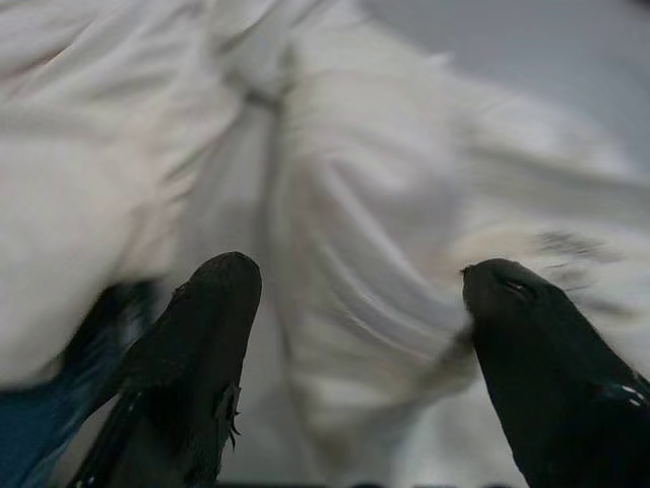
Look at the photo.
distance from camera to the spot at pixel [618, 413] ... 6 cm
which farther the spot at pixel [586, 442] or the spot at pixel [238, 94] ... The spot at pixel [238, 94]
viewer distance to the spot at pixel [147, 251] ... 19 cm
estimated depth of the spot at pixel [386, 405] ... 9 cm
the spot at pixel [175, 140] → the spot at pixel [246, 88] length ... 6 cm
depth of the spot at pixel [175, 140] ... 22 cm
the spot at pixel [246, 88] depth (from camera) ... 25 cm
